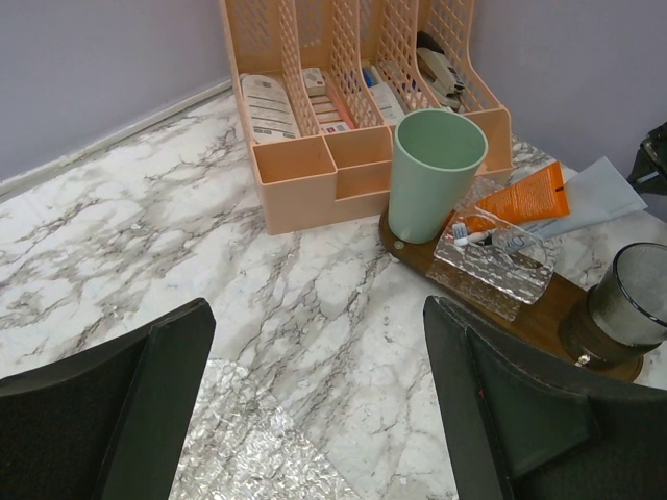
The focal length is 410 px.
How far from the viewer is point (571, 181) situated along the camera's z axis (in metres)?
0.33

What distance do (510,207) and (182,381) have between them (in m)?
0.34

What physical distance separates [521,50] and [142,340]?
0.67 metres

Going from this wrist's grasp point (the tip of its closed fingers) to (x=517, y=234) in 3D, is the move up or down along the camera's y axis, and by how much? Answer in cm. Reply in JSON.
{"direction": "up", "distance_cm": 3.8}

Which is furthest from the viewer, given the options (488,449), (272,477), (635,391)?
(272,477)

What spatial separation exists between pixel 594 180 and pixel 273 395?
333mm

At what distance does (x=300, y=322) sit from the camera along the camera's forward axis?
43.2 centimetres

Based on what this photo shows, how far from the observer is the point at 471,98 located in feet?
1.90

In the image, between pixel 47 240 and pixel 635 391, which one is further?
pixel 47 240

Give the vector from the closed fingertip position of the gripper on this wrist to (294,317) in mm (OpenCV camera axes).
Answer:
(-38, 47, 286)

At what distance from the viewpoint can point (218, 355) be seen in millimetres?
407

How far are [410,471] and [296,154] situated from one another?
13.80 inches

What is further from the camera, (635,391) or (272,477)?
(272,477)

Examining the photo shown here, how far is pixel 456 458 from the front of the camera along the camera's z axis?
0.11 m

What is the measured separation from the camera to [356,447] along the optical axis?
1.200 feet

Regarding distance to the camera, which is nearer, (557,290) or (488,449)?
(488,449)

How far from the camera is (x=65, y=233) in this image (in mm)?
482

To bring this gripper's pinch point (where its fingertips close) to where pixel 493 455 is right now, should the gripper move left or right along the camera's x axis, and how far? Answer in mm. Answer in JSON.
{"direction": "right", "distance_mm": 41}

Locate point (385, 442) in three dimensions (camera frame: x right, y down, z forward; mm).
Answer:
(43, 170, 370)

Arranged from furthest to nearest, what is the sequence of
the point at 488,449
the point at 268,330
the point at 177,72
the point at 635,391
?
1. the point at 177,72
2. the point at 268,330
3. the point at 488,449
4. the point at 635,391

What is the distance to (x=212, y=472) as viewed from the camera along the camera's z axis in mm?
348

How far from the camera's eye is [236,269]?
0.47 meters

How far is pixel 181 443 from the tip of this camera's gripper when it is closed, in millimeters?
61

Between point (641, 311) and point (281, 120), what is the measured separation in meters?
0.48

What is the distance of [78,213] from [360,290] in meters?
0.36

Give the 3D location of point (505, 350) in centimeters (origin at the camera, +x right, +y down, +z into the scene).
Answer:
(3.8, 2.2, 9.2)

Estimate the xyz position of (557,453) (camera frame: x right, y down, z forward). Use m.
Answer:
(0.034, 0.030, 0.062)
